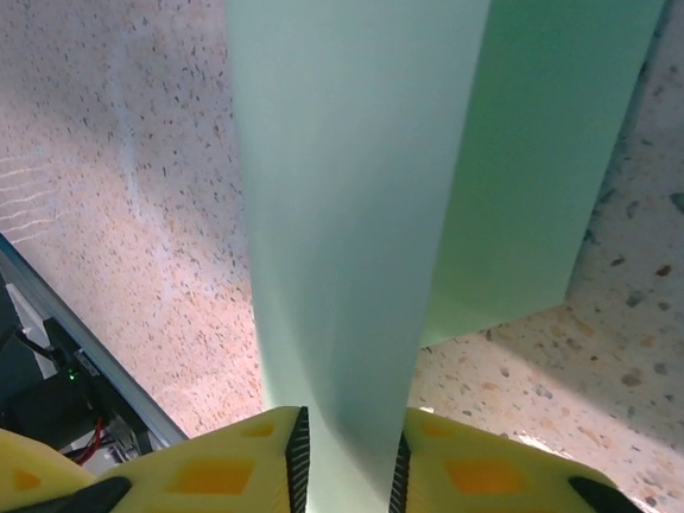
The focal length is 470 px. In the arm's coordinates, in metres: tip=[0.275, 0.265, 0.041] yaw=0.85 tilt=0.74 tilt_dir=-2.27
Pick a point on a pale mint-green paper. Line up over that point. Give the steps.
Pale mint-green paper: pixel (354, 57)
Where the gripper would land: (355, 419)
Offset right in the image ≈ -0.010 m
Offset up in the image ≈ 0.067 m
Image right, in the arm's axes = (cos(yaw), sin(yaw)) = (cos(0.85), sin(0.85)) = (0.660, 0.751)
Image up, in the arm's axes = (-sin(yaw), cos(yaw)) = (-0.751, 0.660)
Move = offset right · image right + offset up · image up = -0.010 · (0.660, 0.751) + 0.067 · (-0.751, 0.660) = (-0.057, 0.037) m
Goal = tip + move = (0.275, 0.265) + (-0.057, 0.037) = (0.218, 0.302) m
Length of the move = √((-0.057)² + 0.037²) = 0.068 m
Lined up to begin with (within 0.02 m)? 0.068 ≥ 0.02, so no
